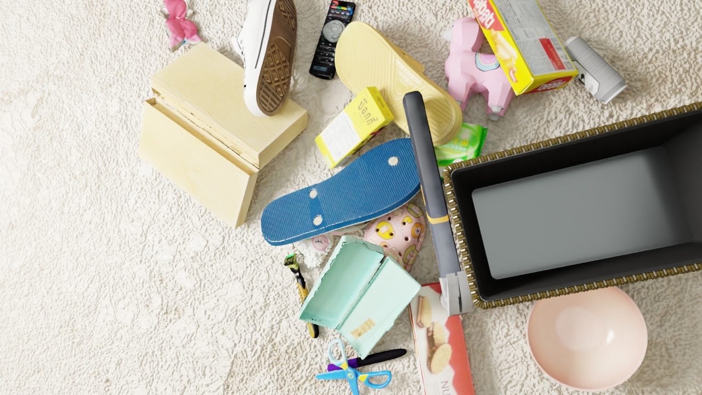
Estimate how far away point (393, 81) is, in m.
0.758
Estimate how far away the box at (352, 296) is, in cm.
75.9
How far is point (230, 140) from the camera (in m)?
0.810
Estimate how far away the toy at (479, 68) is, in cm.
77.9
